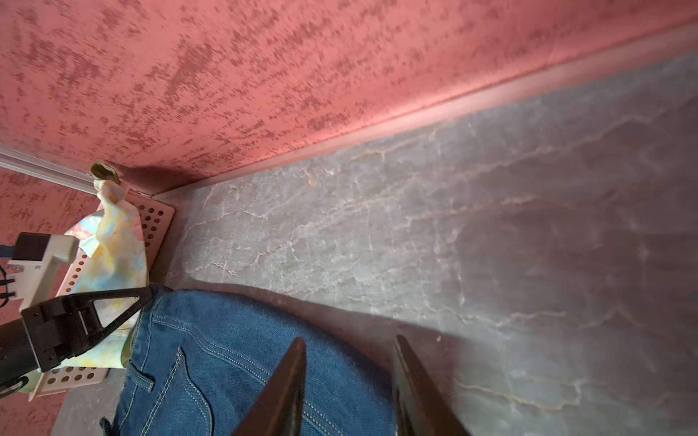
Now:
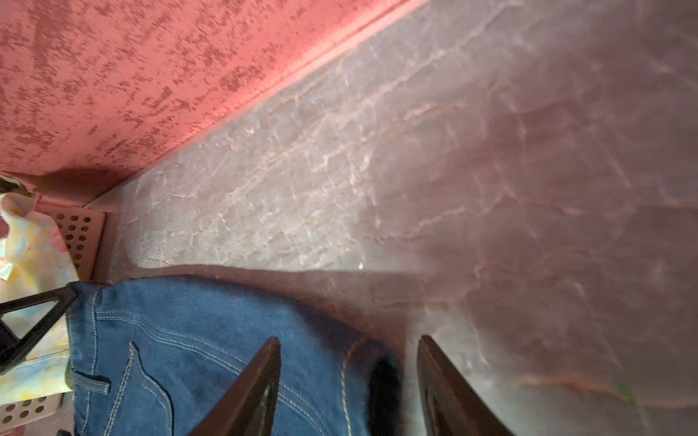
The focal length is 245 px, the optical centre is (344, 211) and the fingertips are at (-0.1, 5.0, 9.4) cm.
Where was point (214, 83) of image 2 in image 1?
[302, 122]
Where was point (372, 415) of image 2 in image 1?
out of view
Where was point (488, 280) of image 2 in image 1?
[591, 399]
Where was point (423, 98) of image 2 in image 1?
[525, 188]
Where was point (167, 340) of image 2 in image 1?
[215, 352]
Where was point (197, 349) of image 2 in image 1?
[243, 367]
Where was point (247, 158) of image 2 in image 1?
[324, 197]
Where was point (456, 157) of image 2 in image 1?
[560, 258]
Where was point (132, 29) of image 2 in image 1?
[252, 77]
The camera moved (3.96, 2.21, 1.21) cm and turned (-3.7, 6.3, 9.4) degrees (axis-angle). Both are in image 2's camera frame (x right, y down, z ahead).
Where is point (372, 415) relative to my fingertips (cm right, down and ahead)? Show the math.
Same point in image 1: out of view, so can't triangulate
Depth ≈ 10.9 cm
Right of the camera ≈ 1.2 cm
Down from the camera ≈ 8.5 cm
From the fingertips = (right, down, depth) − fingertips = (1.2, 8.5, 10.9) − (-0.1, 5.0, 9.4) = (1.3, 3.5, 1.5) cm
Between the fingers? no
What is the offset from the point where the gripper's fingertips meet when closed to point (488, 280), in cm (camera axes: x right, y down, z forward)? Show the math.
Same point in image 1: (591, 399)
Lens distortion: small
Without the rotation = (591, 399) rotated by (3.7, -6.3, -9.4) degrees = (556, 324)
Shift in x = 556 − 488 = 68 px
Pixels from centre = 556 − 344 = 212 px
Depth = (focal length × move right − pixels from centre × move ahead) ÷ shift = (245 × 3.96 − 212 × 1.21) ÷ 68 = (970.2 − 256.52) ÷ 68 = 713.68 ÷ 68 = 10.5 cm
Right of the camera ≈ 6.2 cm
Down from the camera ≈ 2.8 cm
From the fingertips = (right, down, depth) − fingertips = (6.2, 2.8, 10.5) − (-0.1, 5.0, 9.4) = (6.3, -2.2, 1.1) cm
Between the fingers? no
